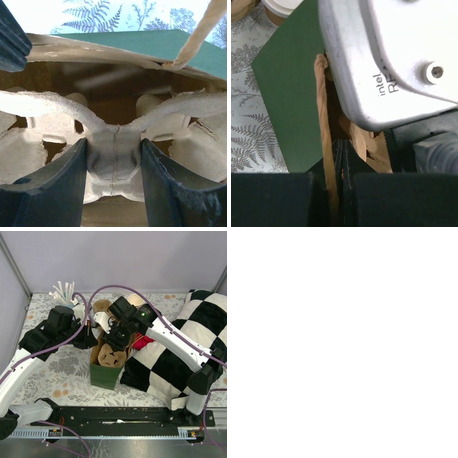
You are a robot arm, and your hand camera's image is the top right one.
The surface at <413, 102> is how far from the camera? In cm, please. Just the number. 5.7
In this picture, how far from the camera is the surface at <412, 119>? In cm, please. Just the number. 6.1
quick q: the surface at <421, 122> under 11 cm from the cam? Yes.
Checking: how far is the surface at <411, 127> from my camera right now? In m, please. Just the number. 0.064
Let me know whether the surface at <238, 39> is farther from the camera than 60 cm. No.
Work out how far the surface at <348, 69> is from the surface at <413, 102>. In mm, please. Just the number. 21
